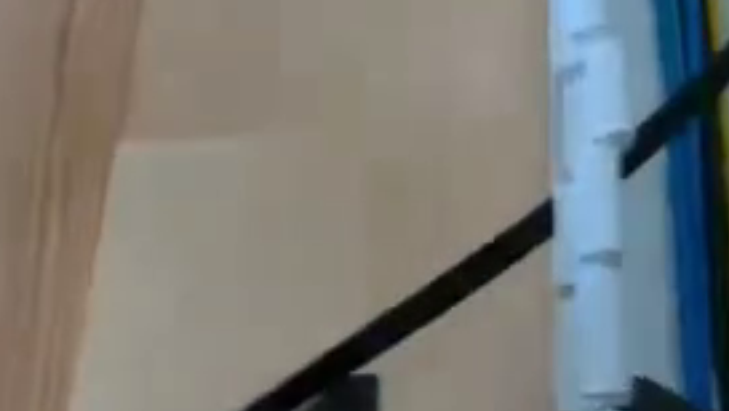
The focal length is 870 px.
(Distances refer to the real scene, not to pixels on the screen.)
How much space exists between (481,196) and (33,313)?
0.261 ft

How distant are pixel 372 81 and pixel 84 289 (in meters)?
0.064

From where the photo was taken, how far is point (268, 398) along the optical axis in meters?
0.137

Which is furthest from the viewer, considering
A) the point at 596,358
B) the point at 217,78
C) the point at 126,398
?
the point at 217,78

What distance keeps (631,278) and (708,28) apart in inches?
2.07

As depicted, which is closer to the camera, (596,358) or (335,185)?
(596,358)

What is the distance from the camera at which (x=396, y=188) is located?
15.2 centimetres

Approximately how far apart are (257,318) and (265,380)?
0.036ft

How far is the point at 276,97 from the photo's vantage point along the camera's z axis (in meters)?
0.166

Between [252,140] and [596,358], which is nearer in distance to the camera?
[596,358]

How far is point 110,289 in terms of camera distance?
0.495ft

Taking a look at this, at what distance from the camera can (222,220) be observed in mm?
154

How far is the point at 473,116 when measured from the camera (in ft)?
0.517

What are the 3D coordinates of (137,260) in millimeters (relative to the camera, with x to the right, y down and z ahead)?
(-39, 10, 153)

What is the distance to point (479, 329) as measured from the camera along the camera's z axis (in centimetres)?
13.8

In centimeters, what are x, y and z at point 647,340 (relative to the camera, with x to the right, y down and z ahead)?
(4.3, 2.1, 12.9)

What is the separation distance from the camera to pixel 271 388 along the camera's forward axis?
13.8 cm

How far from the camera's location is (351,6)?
0.174 m

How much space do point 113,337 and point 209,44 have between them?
2.43 inches

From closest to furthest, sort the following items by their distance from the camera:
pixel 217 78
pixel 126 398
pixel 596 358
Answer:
pixel 596 358 < pixel 126 398 < pixel 217 78

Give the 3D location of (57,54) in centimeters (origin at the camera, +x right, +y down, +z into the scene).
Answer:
(-6.1, -3.0, 17.8)

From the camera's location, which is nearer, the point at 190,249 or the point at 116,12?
the point at 190,249
